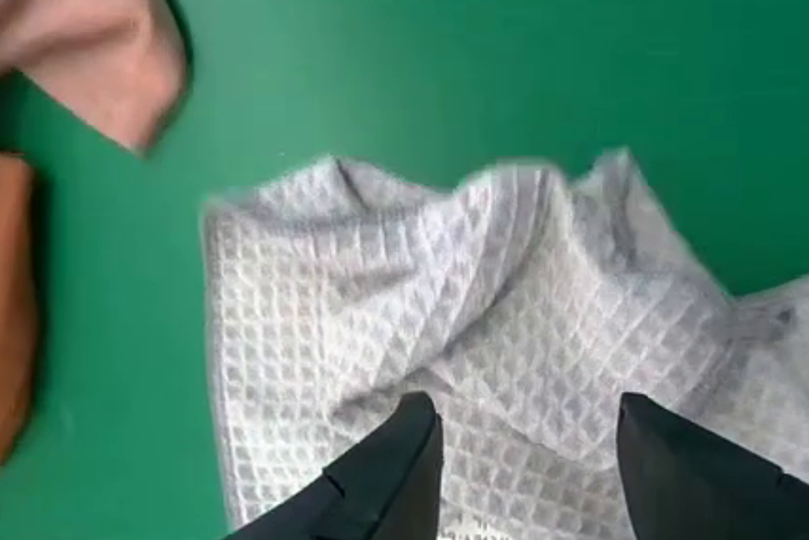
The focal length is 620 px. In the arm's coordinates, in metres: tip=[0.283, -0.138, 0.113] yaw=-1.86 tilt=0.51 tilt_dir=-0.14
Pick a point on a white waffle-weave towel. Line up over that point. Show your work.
White waffle-weave towel: pixel (620, 334)
Spot straight below the gripper: (528, 425)
Error right in the picture ~ 0.026 m
Error up in the picture ~ 0.025 m
Picture right, in the arm's axes = (cos(yaw), sin(yaw)) = (cos(-1.86), sin(-1.86)) = (-0.285, -0.958)
Picture up, in the arm's axes = (-sin(yaw), cos(yaw)) = (0.958, -0.285)
Move = error right * picture right + error up * picture up = 0.026 * (-0.285, -0.958) + 0.025 * (0.958, -0.285) = (0.017, -0.032) m
Target = tip + move = (0.283, -0.138) + (0.017, -0.032) = (0.300, -0.170) m
Length of the move = sqrt(0.017**2 + (-0.032)**2) = 0.036 m
Lined up already (within 0.02 m)? 0.036 >= 0.02, so no
